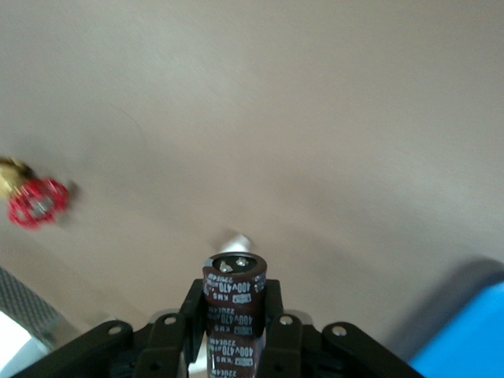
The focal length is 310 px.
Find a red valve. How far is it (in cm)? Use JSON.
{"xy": [42, 197], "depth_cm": 27.3}
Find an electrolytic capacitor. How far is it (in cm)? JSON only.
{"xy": [235, 275], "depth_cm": 12.9}
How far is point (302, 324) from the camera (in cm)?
11.8
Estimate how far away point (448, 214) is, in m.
0.287
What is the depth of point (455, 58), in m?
0.259
